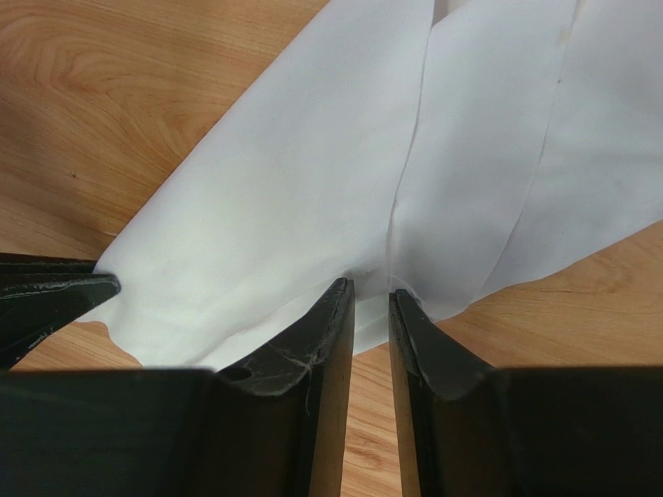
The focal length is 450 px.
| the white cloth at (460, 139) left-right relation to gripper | right |
